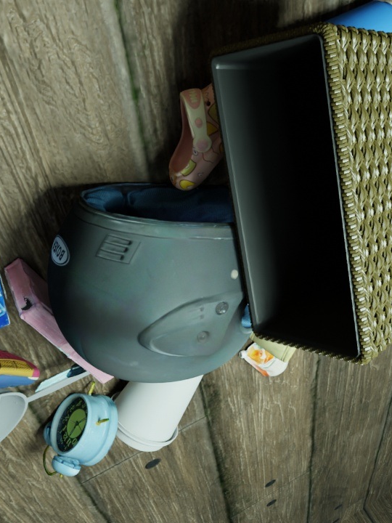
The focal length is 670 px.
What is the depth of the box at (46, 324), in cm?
92.0
